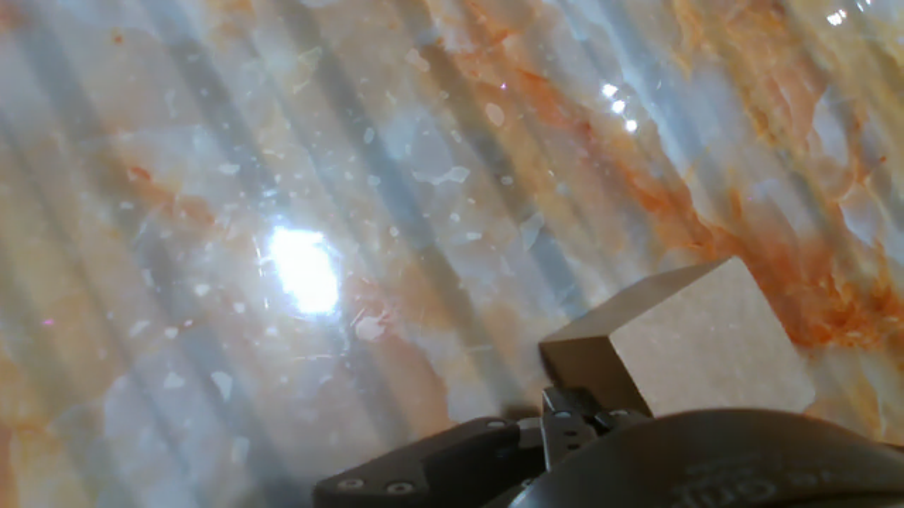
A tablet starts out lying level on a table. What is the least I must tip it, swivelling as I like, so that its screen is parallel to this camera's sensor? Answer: 18 degrees
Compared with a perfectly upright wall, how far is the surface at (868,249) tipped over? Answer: 90 degrees
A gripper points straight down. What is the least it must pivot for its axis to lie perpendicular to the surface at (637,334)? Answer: 4 degrees
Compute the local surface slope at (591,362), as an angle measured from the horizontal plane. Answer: 88 degrees
